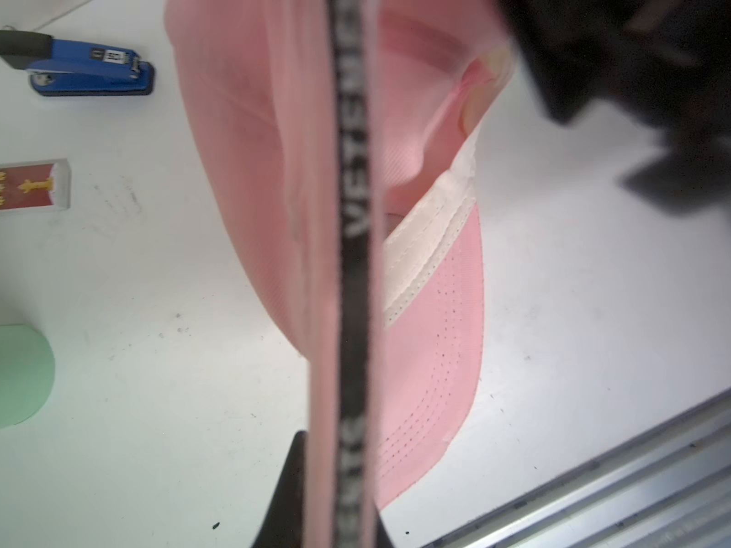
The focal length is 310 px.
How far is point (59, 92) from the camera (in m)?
0.375
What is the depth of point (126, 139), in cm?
37.0
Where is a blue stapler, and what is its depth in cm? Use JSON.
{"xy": [70, 67], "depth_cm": 34.1}
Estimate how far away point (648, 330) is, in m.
0.309
